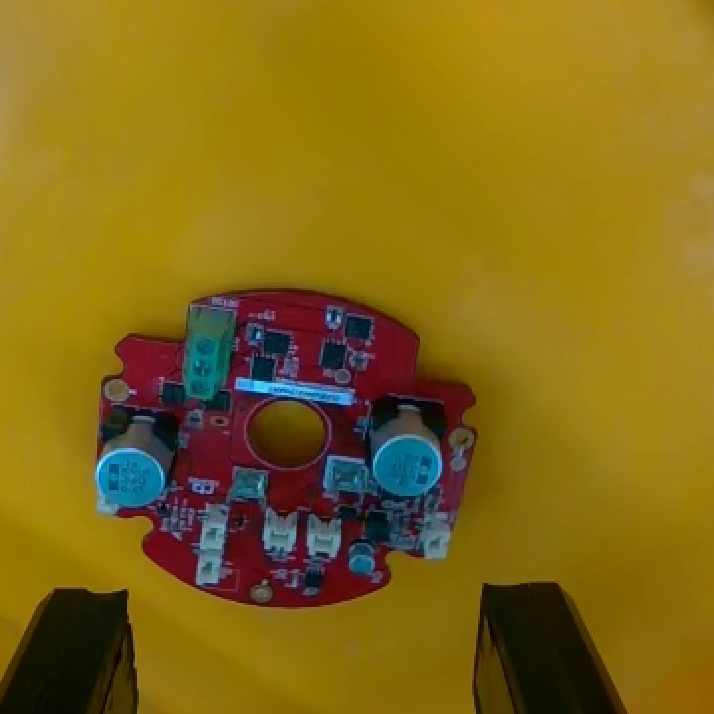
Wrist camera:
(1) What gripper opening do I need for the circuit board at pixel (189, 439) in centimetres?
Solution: 8.8
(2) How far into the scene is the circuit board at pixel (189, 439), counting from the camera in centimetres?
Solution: 18.6
